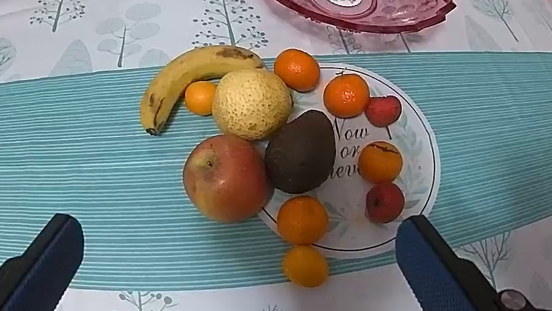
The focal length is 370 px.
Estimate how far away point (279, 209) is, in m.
0.287
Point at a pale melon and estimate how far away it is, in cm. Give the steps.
Position in the image: (251, 103)
Opposite edges: (214, 94), (290, 113)
Apparent span = sqrt((290 - 214)**2 + (113 - 94)**2) = 78 px
Actual span ~ 6.5 cm
Depth = focal length * actual span / apparent span = 370 * 6.5 / 78 = 30.8 cm
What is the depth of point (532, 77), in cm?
39.0
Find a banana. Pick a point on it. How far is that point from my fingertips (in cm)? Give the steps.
Where the fingertips would meet: at (234, 209), depth ~ 13.1 cm
Banana: at (198, 74), depth ~ 36.1 cm
Ahead = object depth - fingertip depth = 36.1 - 13.1 = 23.0 cm
Right of the fingertips ~ -3.5 cm
Down from the fingertips ~ -7.1 cm
Straight-line distance = sqrt(ahead**2 + right**2 + down**2) = sqrt(23.0**2 + (-3.5)**2 + (-7.1)**2) = 24.3 cm
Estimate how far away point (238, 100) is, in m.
0.291
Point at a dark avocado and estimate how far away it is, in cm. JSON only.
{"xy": [299, 152], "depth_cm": 28.7}
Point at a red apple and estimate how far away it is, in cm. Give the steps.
Position in the image: (227, 178)
Opposite edges: (214, 136), (236, 222)
Apparent span = sqrt((236 - 214)**2 + (222 - 136)**2) = 89 px
Actual span ~ 6.8 cm
Depth = focal length * actual span / apparent span = 370 * 6.8 / 89 = 28.3 cm
